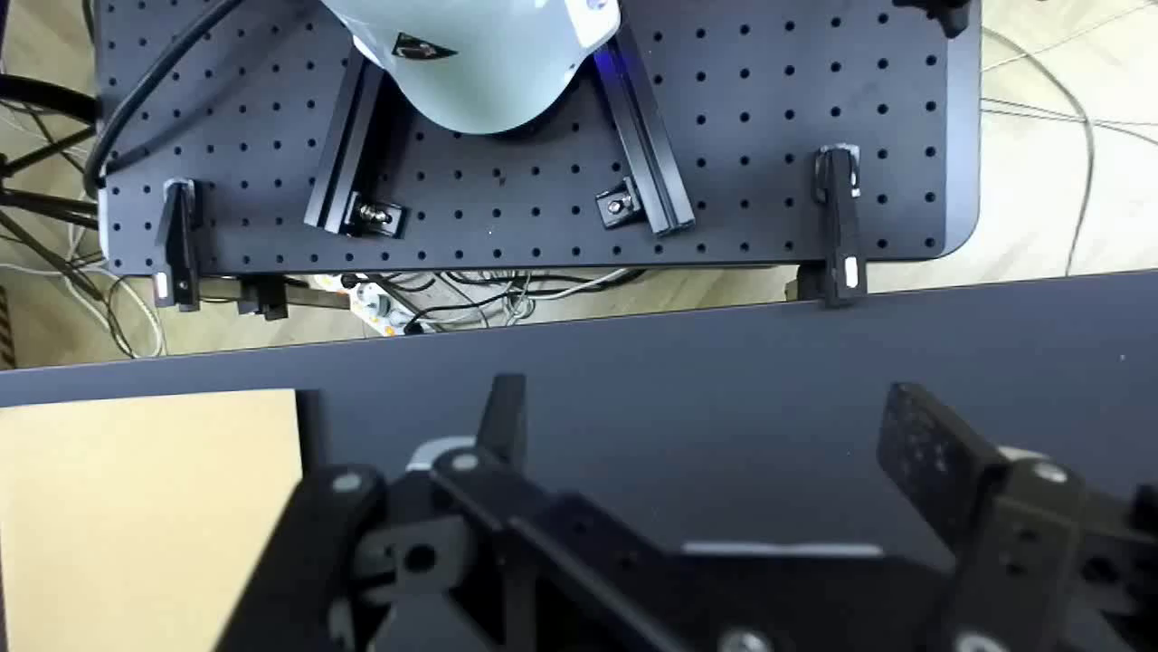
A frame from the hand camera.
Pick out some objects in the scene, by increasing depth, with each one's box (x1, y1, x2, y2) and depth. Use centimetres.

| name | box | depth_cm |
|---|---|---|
| black clamp | [798, 144, 867, 307] | 43.2 |
| black clamp | [593, 21, 696, 235] | 46.4 |
| black clamp | [153, 178, 202, 312] | 52.6 |
| yellow paper sheet | [0, 390, 301, 652] | 56.2 |
| black clamp | [237, 275, 288, 321] | 60.6 |

